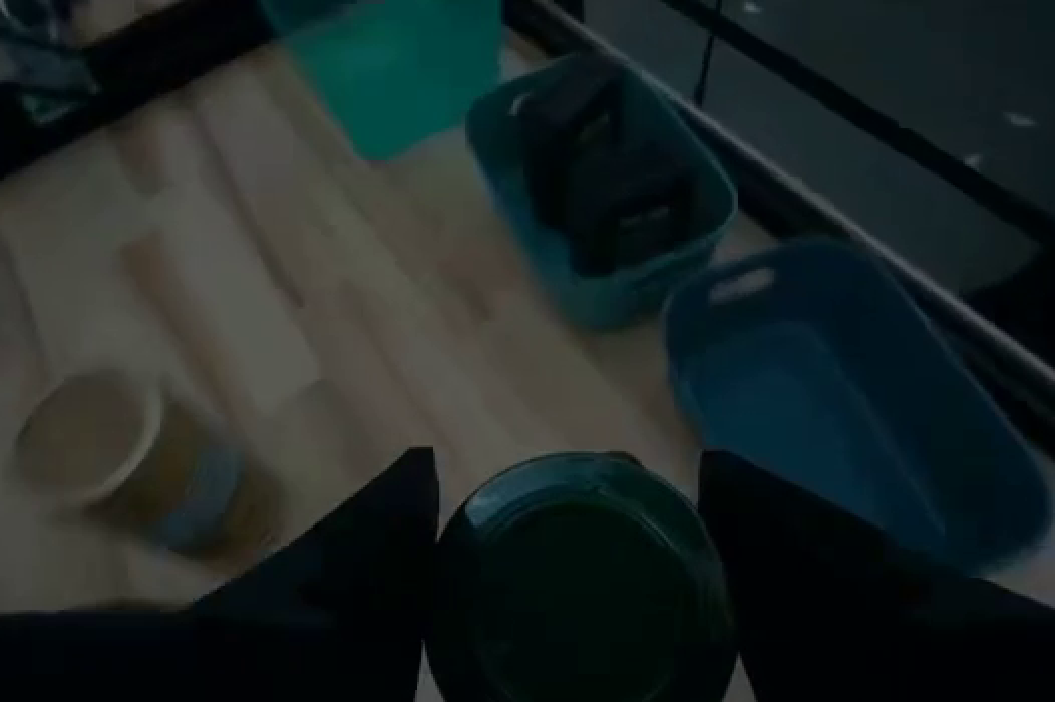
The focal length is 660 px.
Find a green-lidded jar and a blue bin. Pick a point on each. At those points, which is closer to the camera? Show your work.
Green-lidded jar: pixel (578, 600), depth ≈ 8.6 cm
Blue bin: pixel (857, 434), depth ≈ 31.5 cm
Depths: 8.6 < 31.5
Answer: green-lidded jar
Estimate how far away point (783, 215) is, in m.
0.37
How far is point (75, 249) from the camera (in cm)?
43.8
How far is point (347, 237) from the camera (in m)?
0.41
